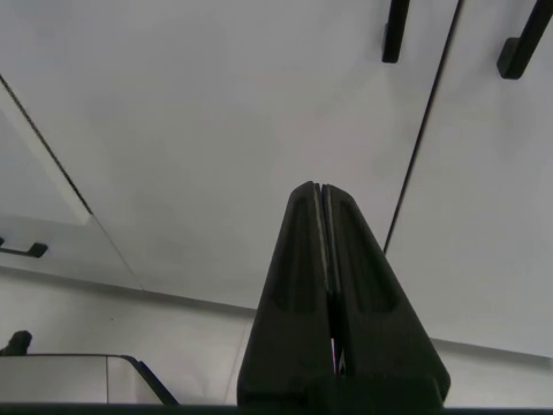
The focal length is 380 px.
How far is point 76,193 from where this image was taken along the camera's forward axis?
20.47 inches

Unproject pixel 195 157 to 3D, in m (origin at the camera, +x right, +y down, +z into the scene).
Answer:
(-0.090, -0.055, 0.426)

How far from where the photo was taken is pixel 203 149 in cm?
41.4

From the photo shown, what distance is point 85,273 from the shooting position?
0.713m

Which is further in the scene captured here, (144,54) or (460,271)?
(460,271)

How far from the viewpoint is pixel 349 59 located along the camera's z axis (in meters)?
0.309

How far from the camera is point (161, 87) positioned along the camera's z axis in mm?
357

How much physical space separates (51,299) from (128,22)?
0.697 metres

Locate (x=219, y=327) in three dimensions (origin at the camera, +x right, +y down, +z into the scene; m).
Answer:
(-0.112, 0.241, 0.758)

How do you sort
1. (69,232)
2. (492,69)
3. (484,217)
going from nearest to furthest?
(492,69) < (484,217) < (69,232)

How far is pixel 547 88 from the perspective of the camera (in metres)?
0.300

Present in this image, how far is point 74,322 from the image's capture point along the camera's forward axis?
775 mm

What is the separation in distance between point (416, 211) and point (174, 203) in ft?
0.999

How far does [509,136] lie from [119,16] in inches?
14.00

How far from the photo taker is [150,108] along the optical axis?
37.9 centimetres

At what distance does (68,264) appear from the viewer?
0.692 m

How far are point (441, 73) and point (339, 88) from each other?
0.279 feet

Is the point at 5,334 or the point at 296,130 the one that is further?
the point at 5,334

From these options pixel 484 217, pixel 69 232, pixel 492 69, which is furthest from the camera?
pixel 69 232

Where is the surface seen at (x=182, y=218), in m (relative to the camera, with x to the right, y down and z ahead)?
(-0.128, 0.016, 0.525)

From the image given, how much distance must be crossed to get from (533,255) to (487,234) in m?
0.079

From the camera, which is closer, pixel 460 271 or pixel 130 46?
pixel 130 46

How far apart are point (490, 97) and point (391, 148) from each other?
3.82 inches
